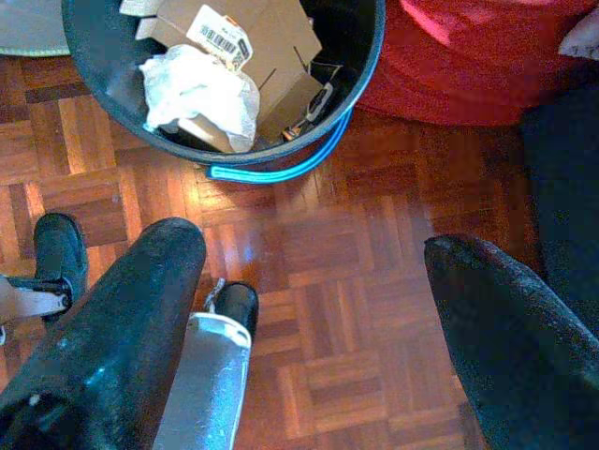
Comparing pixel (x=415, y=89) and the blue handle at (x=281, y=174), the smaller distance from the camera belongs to the blue handle at (x=281, y=174).
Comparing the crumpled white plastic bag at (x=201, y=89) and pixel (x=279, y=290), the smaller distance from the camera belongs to the crumpled white plastic bag at (x=201, y=89).
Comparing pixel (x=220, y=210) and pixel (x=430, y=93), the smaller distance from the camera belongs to pixel (x=430, y=93).
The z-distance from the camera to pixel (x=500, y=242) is 663mm.
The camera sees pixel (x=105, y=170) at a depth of 620mm.
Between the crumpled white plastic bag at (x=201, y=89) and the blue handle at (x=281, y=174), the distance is 133mm.
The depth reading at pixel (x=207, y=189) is 633mm.
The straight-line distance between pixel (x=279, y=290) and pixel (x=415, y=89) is 374mm.
